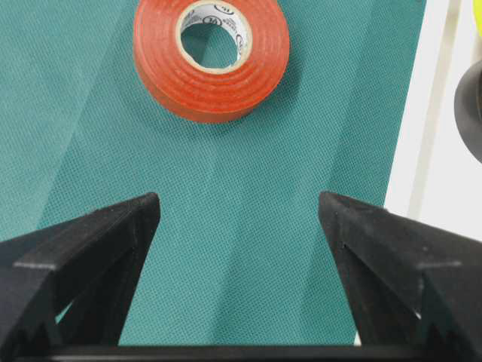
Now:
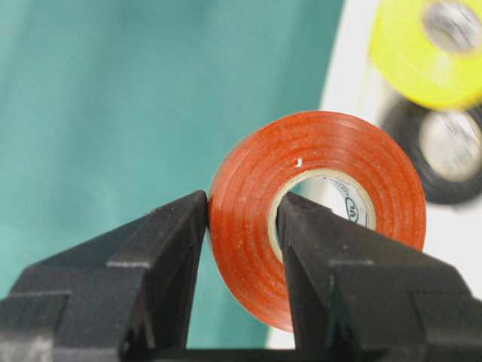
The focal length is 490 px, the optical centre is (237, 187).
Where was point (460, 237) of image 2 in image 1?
out of view
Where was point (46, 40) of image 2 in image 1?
out of view
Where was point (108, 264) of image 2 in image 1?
on the gripper
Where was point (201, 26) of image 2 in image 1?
out of view
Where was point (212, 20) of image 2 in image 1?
out of view
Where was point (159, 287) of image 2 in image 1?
on the gripper
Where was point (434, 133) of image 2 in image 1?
out of view
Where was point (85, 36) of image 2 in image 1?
out of view
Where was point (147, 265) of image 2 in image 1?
on the gripper
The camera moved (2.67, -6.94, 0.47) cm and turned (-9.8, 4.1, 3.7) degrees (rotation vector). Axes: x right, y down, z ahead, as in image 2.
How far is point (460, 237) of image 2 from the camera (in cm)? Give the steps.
Same point in image 1: out of view, so can't triangulate
Depth ≈ 27.0 cm
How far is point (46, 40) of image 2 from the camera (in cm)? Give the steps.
Same point in image 1: out of view, so can't triangulate
Depth ≈ 21.6 cm
